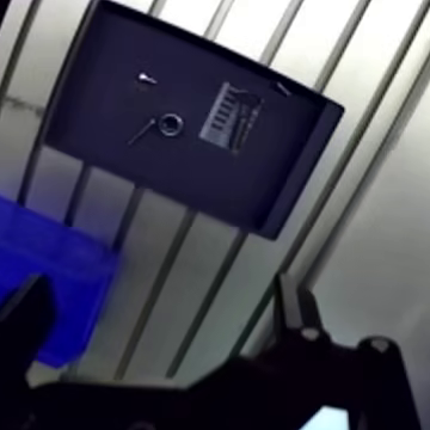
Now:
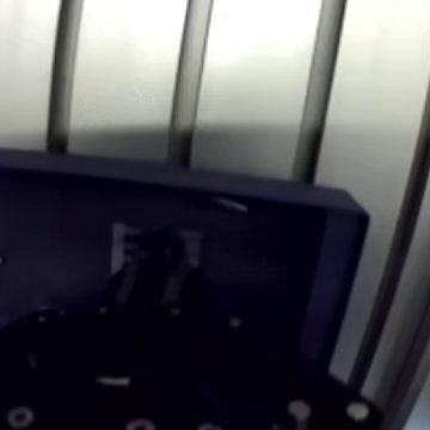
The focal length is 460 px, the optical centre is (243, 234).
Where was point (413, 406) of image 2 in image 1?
[341, 239]
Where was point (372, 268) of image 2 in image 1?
[336, 146]
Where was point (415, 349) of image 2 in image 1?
[348, 204]
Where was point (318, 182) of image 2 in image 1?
[322, 95]
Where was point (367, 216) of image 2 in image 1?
[342, 108]
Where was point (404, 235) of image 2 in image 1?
[355, 138]
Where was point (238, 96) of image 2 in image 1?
[299, 44]
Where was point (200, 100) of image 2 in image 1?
[282, 41]
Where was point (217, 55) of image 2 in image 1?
[296, 24]
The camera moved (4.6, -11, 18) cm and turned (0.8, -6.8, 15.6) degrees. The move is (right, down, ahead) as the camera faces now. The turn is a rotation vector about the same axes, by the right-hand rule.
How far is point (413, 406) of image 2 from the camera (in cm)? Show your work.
In image 1: (341, 239)
Lens distortion: too large to triangulate
Depth: about 21.6 cm
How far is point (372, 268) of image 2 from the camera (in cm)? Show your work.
In image 1: (336, 146)
Lens distortion: small
Corrected for the turn = (336, 146) rotated by (-0.8, 6.8, -15.6) degrees = (366, 120)
Disparity in y = 120 - 268 = -148 px
Pixels from centre = 120 - 234 = -114 px
Depth = (focal length * move down - pixels from centre * move ahead) / disparity = (460 * (-11) - (-114) * 18) / (-148) = (-5060 - (-2052)) / (-148) = -3008 / (-148) = 20.3 cm
